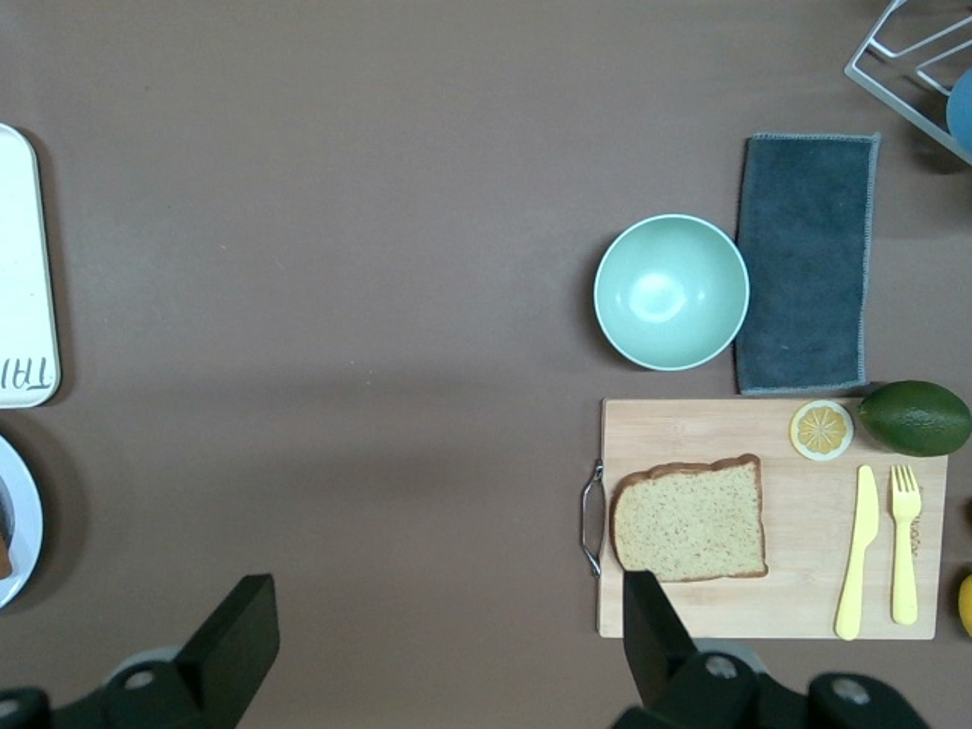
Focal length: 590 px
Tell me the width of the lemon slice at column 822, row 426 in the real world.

Around 5.9 cm across.

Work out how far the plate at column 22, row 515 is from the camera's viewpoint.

Looks like 55.1 cm.

